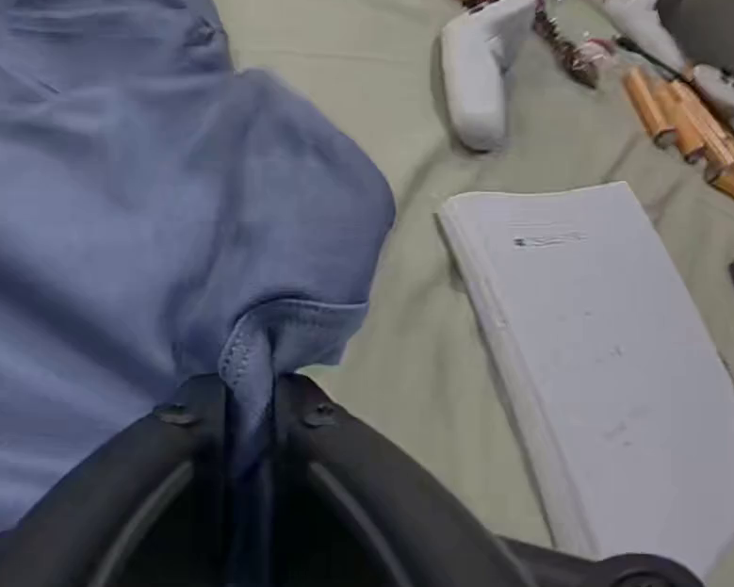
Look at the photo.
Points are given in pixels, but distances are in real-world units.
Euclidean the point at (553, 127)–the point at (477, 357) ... 17.4 centimeters
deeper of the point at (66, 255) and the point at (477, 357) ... the point at (477, 357)
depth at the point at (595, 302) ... 24.7 centimeters
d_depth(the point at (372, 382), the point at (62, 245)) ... 4.6 centimeters
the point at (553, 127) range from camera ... 31.2 centimeters
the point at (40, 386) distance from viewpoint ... 13.4 centimeters
